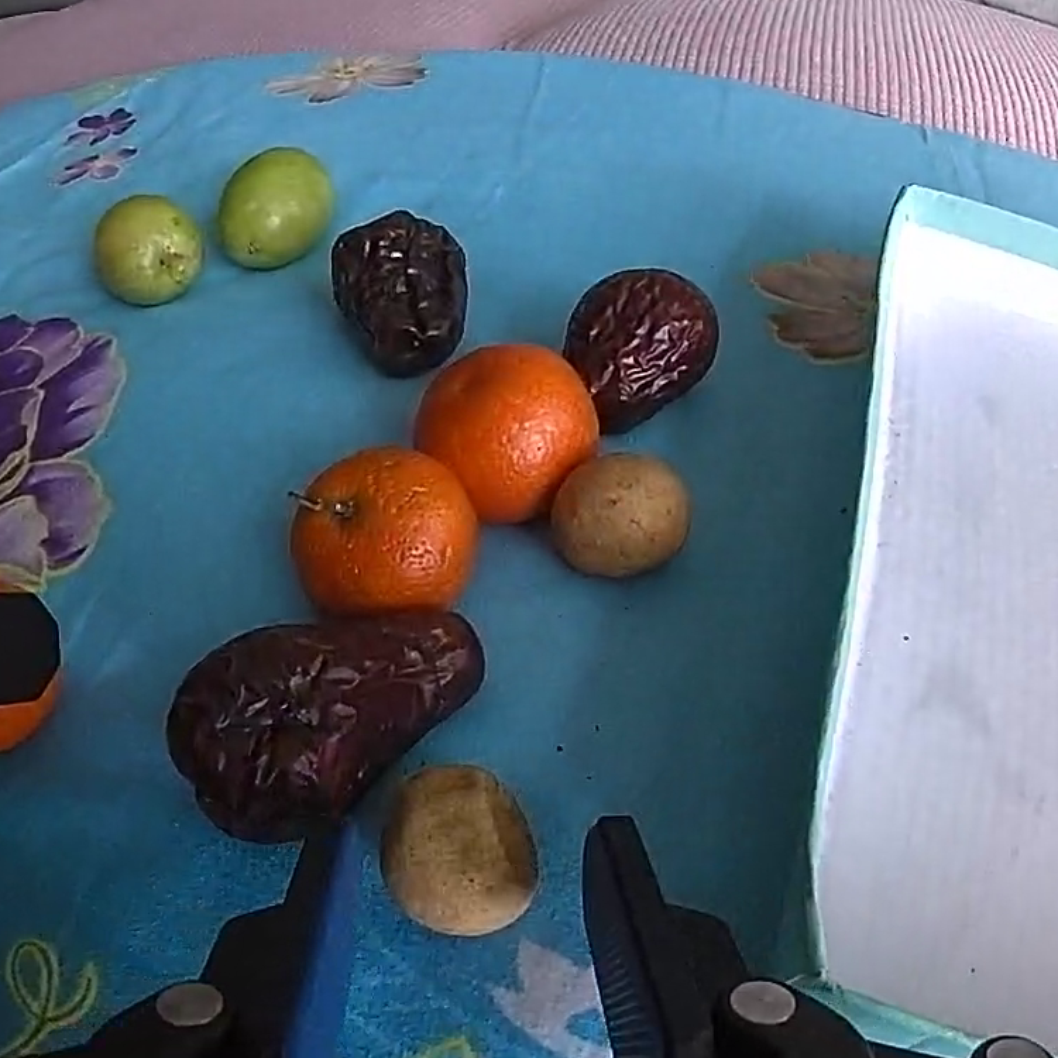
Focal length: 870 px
open gripper how much for the wrinkled brown date located at (x=291, y=717)? Roughly is fine.
=> 3 cm.
What is the real-world size of the wrinkled brown date located at (x=291, y=717) at its longest? Roughly is fine.
=> 5 cm.
How distant is the small brown fruit located at (x=454, y=844) from the wrinkled brown date located at (x=291, y=717)? Roughly is fine.
=> 3 cm.
Between the small brown fruit located at (x=454, y=844) and the dark wrinkled date located at (x=399, y=271), what's closest to the camera?
=> The small brown fruit.
